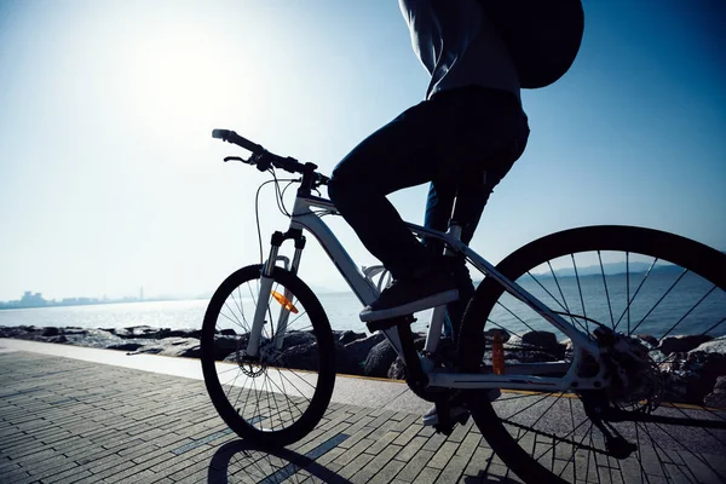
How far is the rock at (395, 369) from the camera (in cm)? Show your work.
Edge pixels: (398, 356), (398, 380)
True span ~ 27.5 cm
Span in the image = 380 - 356 = 24 px
Focal length ~ 370 px
Depth = focal length * true span / span in the image = 370 * 27.5 / 24 = 424.0 cm
